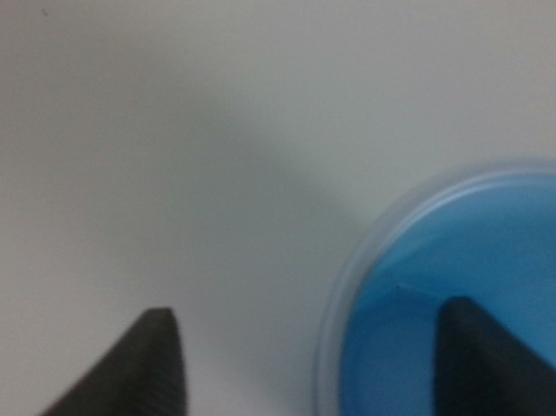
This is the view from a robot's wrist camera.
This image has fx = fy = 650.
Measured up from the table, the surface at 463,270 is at 19mm.
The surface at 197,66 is 0mm above the table.
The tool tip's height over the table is 52mm.
